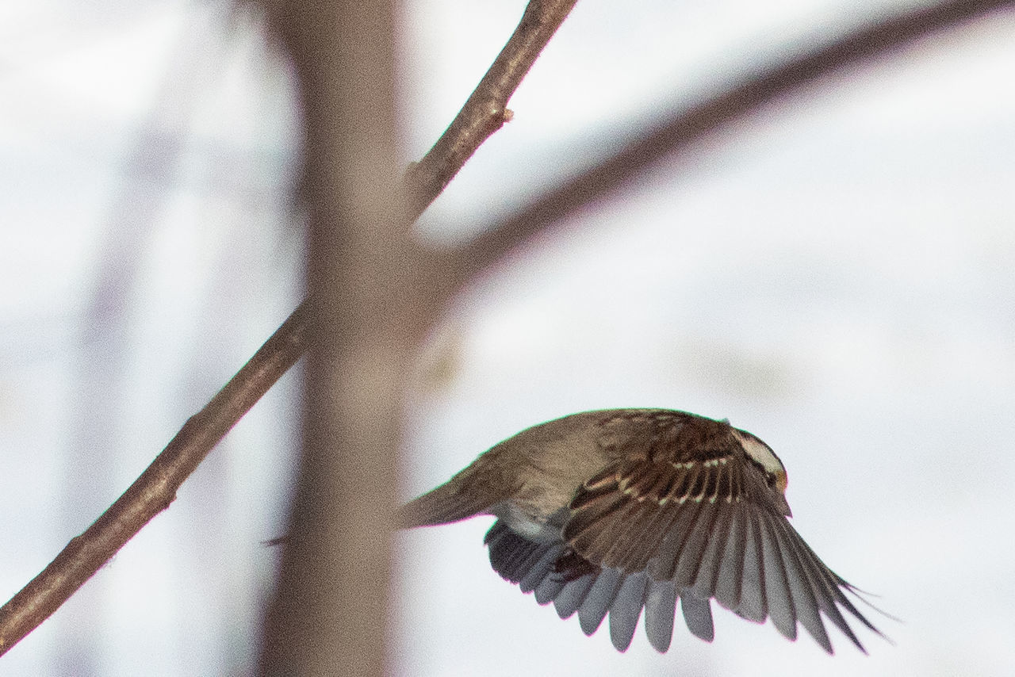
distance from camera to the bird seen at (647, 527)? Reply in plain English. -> I'd estimate 0.522 m.
